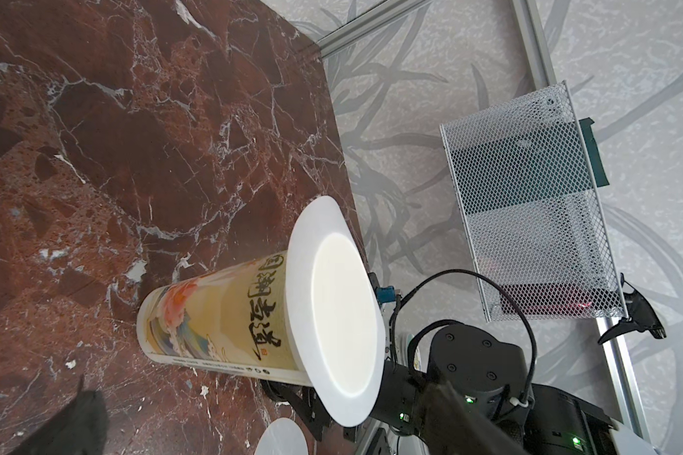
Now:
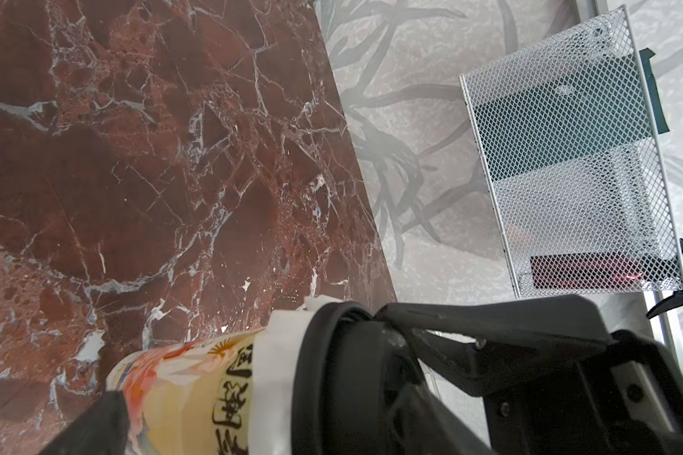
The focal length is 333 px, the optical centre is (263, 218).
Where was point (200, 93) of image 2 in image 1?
[229, 108]
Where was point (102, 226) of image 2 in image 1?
[153, 185]
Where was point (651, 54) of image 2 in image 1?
[591, 122]
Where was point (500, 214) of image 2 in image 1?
[473, 244]
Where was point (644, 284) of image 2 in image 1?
[594, 311]
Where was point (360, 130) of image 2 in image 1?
[355, 168]
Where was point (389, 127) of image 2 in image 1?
[381, 167]
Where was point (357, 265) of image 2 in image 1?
hidden
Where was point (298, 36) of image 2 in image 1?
[308, 82]
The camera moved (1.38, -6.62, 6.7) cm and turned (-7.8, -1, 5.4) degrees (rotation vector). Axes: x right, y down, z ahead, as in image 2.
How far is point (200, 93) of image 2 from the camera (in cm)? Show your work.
Match in image 1: (229, 108)
Lens distortion: small, but non-square pixels can throw off triangulation
Depth by eye ≈ 34.5 cm
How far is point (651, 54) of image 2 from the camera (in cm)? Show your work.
Match in image 1: (591, 122)
Lens distortion: small, but non-square pixels can throw off triangulation
Depth by eye ≈ 46.8 cm
